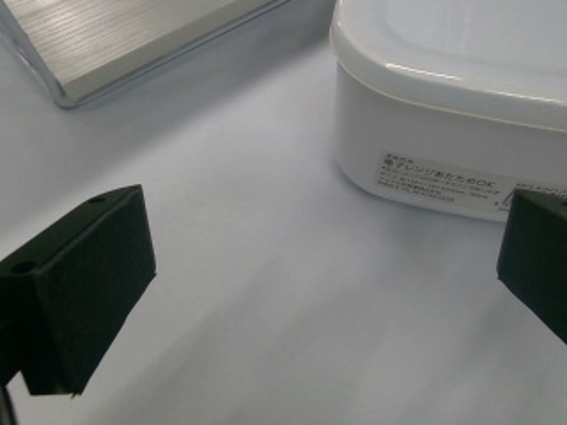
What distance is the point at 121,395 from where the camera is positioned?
116mm

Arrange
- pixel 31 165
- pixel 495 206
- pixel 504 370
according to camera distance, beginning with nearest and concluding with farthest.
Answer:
pixel 504 370 → pixel 495 206 → pixel 31 165

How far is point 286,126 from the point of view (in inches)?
6.83

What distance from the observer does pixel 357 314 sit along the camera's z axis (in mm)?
126

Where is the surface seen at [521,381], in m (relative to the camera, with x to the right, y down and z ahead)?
(0.072, 0.051, 0.113)

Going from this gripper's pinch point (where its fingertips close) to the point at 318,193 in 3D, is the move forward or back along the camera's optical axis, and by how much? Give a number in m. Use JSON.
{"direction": "forward", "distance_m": 0.042}

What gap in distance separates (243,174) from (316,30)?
10.5 centimetres

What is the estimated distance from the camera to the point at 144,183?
0.16 meters

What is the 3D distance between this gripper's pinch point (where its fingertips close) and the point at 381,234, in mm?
38

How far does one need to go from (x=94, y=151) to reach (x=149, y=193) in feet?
0.12

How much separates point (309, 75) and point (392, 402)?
15.0 centimetres

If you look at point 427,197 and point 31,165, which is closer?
point 427,197

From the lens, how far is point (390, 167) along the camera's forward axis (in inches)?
5.21

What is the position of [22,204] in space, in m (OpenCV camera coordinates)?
(-0.104, -0.003, 0.156)

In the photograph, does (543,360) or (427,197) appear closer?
(543,360)

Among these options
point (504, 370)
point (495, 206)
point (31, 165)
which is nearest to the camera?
point (504, 370)

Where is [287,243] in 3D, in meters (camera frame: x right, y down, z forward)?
(0.002, 0.011, 0.142)

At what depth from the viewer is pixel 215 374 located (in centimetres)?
11.8

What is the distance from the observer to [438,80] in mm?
97

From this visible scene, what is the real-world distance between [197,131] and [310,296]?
9.1cm

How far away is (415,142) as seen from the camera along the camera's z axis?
0.390ft

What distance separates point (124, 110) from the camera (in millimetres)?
182

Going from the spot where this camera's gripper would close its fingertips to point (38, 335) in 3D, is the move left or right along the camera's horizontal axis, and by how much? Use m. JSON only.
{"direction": "left", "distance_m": 0.054}

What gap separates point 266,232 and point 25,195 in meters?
0.10

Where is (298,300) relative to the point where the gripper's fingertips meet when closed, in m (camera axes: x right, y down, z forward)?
(-0.010, 0.023, 0.018)

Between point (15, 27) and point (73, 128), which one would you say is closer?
point (15, 27)

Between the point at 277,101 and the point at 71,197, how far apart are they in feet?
0.32
